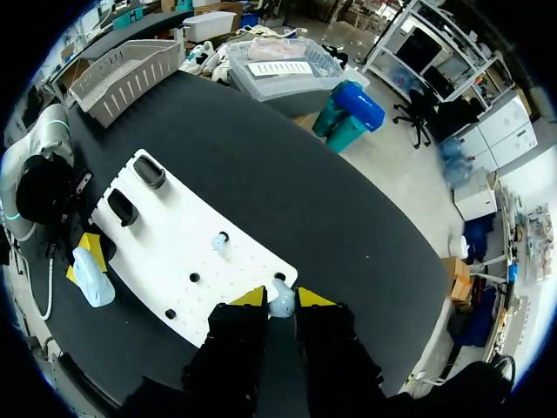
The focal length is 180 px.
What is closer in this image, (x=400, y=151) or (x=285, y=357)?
(x=285, y=357)

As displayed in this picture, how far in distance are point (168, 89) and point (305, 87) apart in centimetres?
39.8

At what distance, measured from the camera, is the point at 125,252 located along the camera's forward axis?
17.3 centimetres

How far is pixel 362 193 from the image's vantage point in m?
0.283

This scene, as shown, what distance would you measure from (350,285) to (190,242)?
222 millimetres

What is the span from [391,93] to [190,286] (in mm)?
3057

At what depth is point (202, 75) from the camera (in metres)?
0.564

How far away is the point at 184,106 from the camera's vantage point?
0.250m

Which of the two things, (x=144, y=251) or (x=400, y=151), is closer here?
(x=144, y=251)

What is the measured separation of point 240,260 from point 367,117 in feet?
3.659

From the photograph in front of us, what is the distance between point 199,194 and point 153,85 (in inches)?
12.43

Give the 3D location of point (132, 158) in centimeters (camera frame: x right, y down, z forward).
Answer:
(-23.0, -9.2, 20.2)

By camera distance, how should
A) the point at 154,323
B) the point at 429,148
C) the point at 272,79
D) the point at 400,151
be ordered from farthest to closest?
the point at 429,148 > the point at 400,151 > the point at 272,79 > the point at 154,323

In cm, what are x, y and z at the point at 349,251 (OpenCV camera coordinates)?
(9.8, 4.7, 25.2)

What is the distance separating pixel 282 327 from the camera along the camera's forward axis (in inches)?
8.10

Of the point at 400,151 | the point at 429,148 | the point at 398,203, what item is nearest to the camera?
the point at 398,203

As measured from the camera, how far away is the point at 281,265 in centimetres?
21.7

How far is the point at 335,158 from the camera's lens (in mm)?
287

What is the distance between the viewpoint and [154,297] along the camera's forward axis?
17.1 cm

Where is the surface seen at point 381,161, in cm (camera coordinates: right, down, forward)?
(85.9, -49.4, 137.0)

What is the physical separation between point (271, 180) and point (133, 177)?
0.208m

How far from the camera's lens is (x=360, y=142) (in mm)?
1364

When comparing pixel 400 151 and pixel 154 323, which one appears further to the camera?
pixel 400 151
